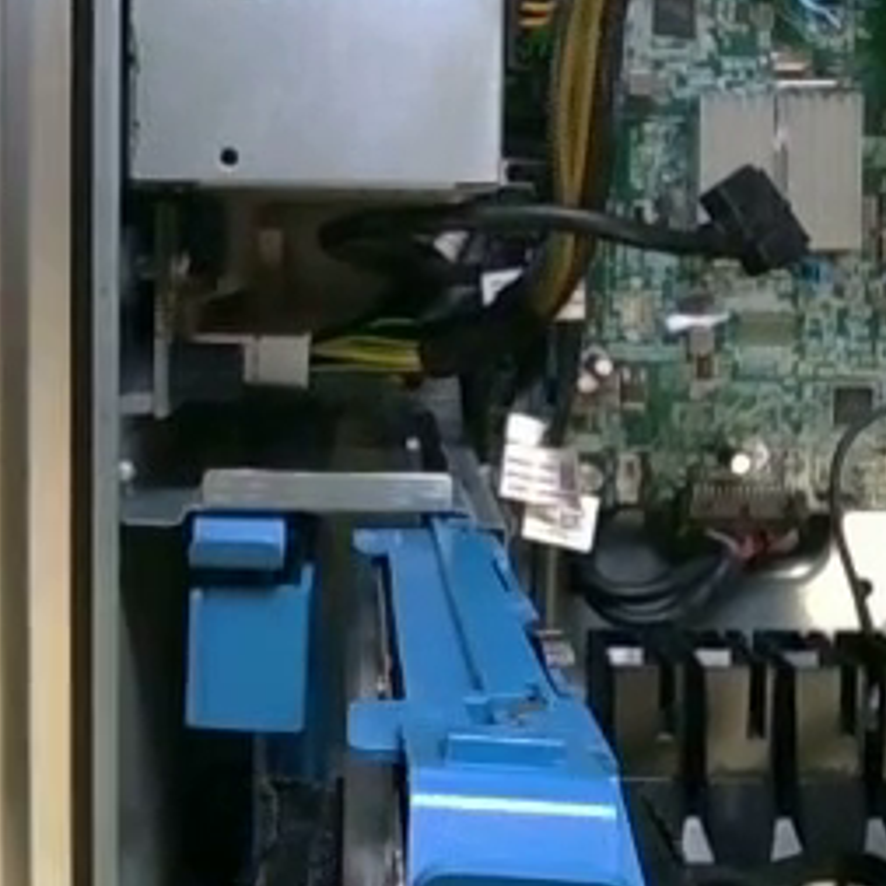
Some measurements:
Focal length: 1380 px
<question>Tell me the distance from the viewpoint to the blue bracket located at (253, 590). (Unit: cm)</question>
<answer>Maybe 24.8 cm.</answer>
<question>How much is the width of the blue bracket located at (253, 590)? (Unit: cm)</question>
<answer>Best guess: 2.1 cm.</answer>
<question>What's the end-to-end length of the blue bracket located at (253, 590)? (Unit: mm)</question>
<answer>About 40 mm.</answer>
